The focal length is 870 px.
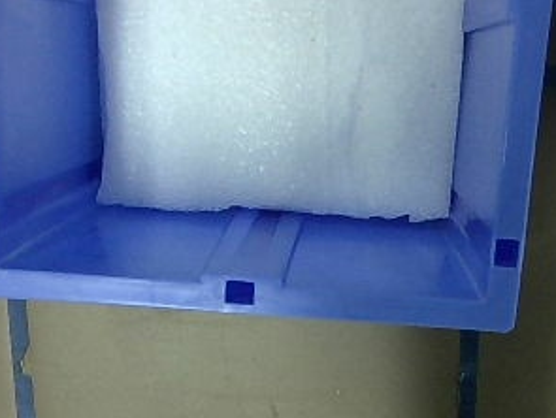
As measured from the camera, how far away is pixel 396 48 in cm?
39.3

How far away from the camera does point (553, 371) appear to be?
45.5cm

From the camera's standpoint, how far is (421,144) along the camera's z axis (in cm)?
40.1

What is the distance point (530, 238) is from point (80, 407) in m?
0.256

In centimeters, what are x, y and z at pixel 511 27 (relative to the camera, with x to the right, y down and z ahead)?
(8.2, -6.4, 30.7)

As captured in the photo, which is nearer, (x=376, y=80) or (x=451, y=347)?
(x=376, y=80)

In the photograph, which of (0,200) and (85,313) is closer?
(0,200)

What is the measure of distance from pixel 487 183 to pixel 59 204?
18.0 centimetres

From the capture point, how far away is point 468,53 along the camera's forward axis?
1.252 feet

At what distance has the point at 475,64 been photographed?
36.5cm

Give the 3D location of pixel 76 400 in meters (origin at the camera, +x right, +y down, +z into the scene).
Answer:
(-0.108, 0.103, 0.474)

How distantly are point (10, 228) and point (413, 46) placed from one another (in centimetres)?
18.8

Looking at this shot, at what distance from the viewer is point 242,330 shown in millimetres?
461

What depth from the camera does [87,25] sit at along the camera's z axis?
399 mm

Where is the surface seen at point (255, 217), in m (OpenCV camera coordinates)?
(-0.010, 0.004, 0.405)

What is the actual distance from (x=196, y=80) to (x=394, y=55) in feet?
0.293

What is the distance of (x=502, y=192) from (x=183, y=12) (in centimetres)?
17.0

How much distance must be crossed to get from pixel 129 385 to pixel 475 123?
9.29 inches

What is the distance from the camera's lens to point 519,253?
0.307m

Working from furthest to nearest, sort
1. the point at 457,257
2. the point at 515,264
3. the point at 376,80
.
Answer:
1. the point at 376,80
2. the point at 457,257
3. the point at 515,264

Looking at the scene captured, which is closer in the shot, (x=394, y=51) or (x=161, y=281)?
(x=161, y=281)

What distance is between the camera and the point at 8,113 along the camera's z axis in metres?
0.327

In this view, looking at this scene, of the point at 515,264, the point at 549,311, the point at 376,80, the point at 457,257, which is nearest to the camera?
the point at 515,264
